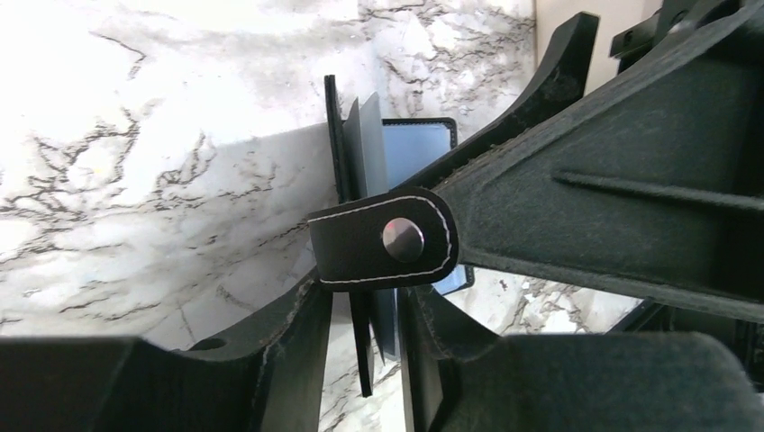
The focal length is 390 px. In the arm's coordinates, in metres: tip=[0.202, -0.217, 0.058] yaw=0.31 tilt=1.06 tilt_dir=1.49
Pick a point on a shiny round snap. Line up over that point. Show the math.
Shiny round snap: at (402, 233)
Going straight down, the gripper lands at: (366, 269)
Offset right in the image ≈ -0.027 m, after correcting for the viewing angle (in raw pixels, the point is right of the landing spot)
Offset up in the image ≈ 0.012 m
Image right, in the arm's axes = (cos(yaw), sin(yaw)) = (cos(0.31), sin(0.31)) = (0.952, 0.305)
Image up, in the arm's axes = (-sin(yaw), cos(yaw)) = (-0.305, 0.952)
Move = offset right × image right + offset up × image up = -0.027 × (0.952, 0.305) + 0.012 × (-0.305, 0.952) = (-0.029, 0.003) m
Target = tip + move = (0.202, -0.217) + (-0.029, 0.003) = (0.173, -0.214) m
Distance to move = √((-0.029)² + 0.003²) = 0.029 m
Already lined up (within 0.02 m)? 0.029 ≥ 0.02, so no
